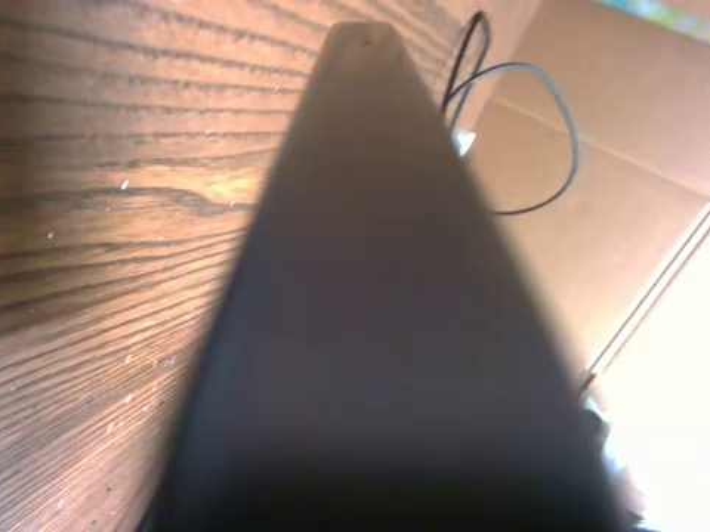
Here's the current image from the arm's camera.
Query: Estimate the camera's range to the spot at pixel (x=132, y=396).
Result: 16 cm
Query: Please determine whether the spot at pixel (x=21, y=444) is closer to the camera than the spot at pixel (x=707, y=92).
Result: yes
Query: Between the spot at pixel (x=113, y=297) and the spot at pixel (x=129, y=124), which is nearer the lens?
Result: the spot at pixel (x=129, y=124)
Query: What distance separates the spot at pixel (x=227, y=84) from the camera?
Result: 12 cm
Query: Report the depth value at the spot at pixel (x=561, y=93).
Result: 91 cm
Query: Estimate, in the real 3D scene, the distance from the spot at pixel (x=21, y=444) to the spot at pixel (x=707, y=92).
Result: 106 cm
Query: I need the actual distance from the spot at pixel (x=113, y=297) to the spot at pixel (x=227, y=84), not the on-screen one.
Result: 6 cm
